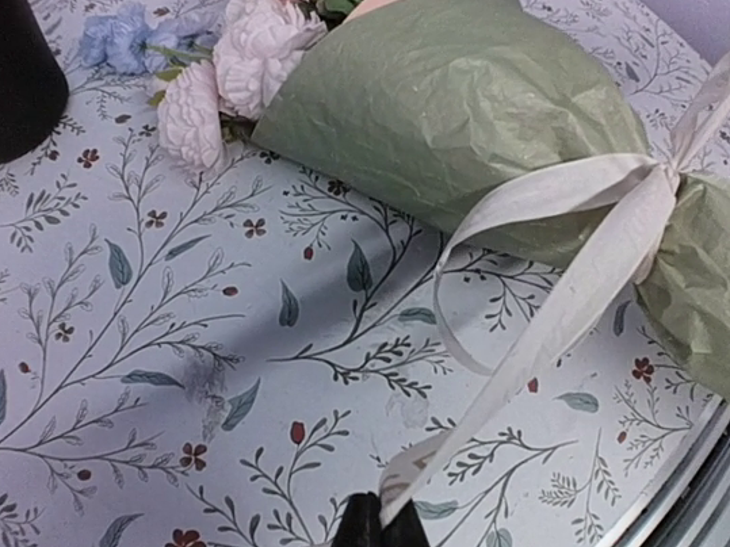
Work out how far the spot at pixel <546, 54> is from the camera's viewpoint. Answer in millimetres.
192
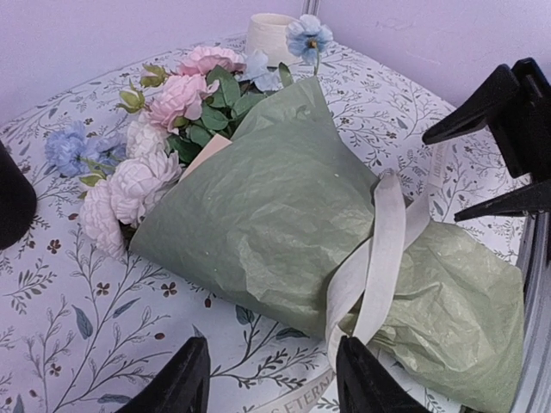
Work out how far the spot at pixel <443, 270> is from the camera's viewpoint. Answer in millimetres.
189
